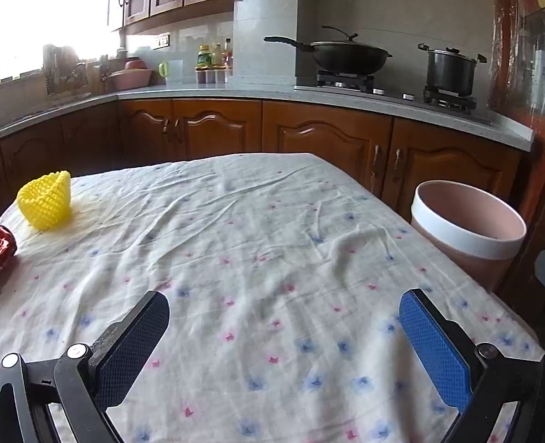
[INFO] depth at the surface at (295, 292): 25 centimetres
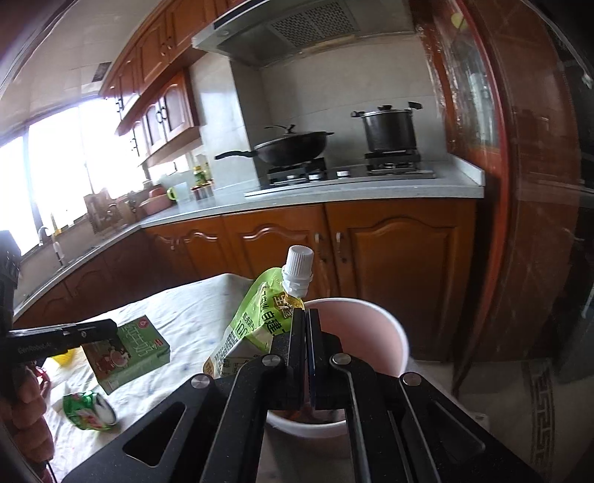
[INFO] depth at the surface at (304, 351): 9 centimetres
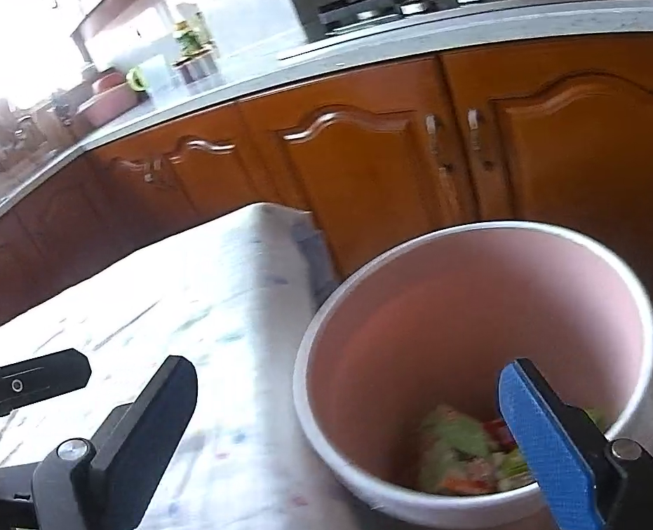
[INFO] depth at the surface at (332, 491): 22 centimetres
